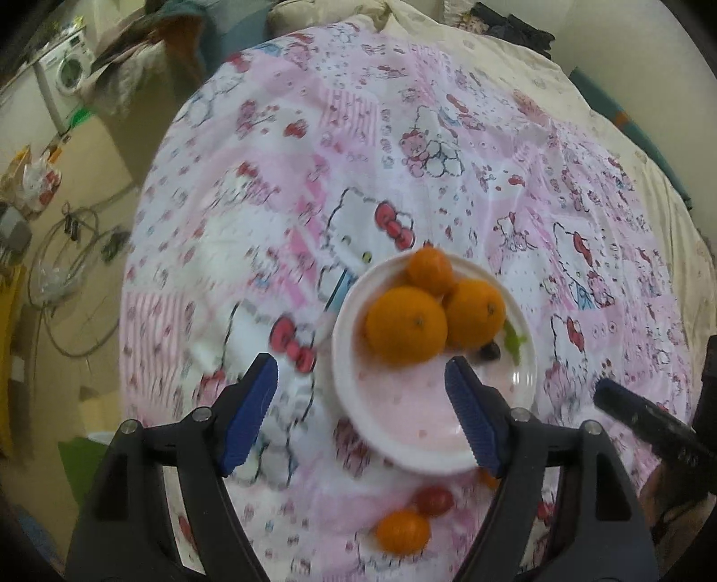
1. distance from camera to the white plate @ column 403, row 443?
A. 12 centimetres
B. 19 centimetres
B.
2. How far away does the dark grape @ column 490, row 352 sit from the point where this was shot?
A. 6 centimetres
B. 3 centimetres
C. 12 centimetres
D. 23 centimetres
D.
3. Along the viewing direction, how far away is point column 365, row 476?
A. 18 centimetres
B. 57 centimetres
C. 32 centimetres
A.
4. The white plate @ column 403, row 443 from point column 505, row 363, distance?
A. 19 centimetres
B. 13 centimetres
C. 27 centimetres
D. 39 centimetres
B.
